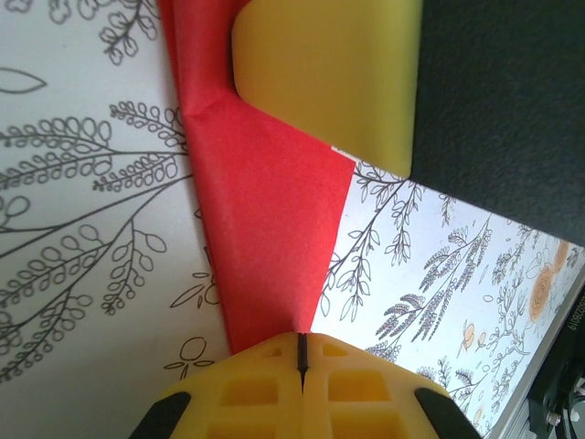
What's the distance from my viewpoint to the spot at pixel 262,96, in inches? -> 2.5 in
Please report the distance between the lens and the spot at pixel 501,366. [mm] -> 216 mm
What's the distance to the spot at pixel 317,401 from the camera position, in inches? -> 2.4 in
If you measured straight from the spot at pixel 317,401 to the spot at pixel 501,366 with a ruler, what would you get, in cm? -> 20.7 cm
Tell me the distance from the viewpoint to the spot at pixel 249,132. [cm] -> 7.5 cm
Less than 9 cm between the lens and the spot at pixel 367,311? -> Nope
